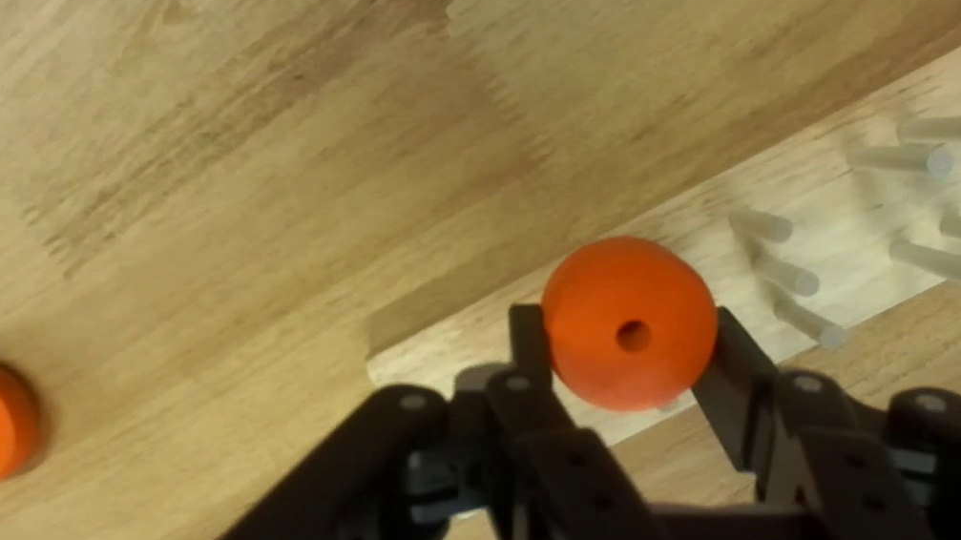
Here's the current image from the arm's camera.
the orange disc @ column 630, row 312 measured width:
36 millimeters
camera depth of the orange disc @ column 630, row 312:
150 millimeters
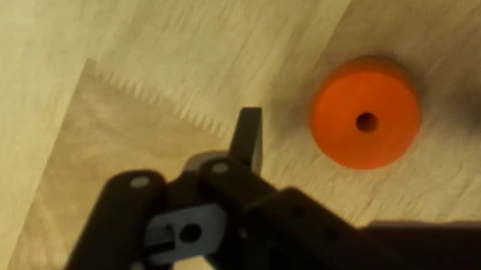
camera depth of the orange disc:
147 millimeters
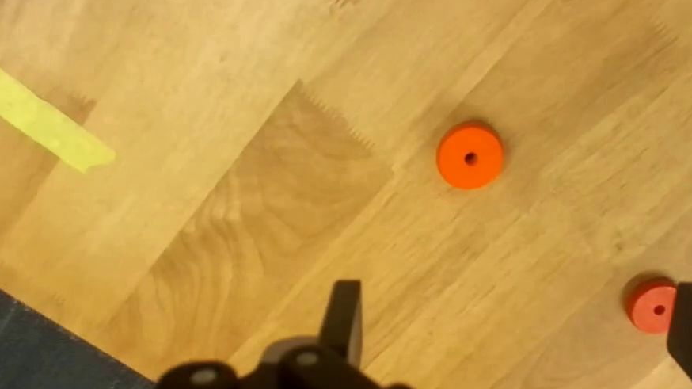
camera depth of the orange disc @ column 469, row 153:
327 millimeters
